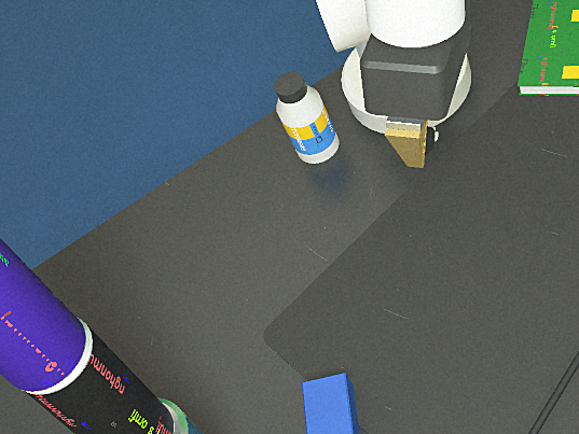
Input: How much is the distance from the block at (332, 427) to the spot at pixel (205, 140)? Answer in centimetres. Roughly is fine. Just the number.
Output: 164
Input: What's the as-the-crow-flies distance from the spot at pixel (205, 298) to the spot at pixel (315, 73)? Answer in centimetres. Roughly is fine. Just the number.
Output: 151
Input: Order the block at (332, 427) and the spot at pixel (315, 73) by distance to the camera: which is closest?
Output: block at (332, 427)
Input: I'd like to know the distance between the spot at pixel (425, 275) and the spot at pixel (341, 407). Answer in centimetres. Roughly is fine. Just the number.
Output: 16
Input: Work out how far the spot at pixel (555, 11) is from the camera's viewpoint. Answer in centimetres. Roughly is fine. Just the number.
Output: 109
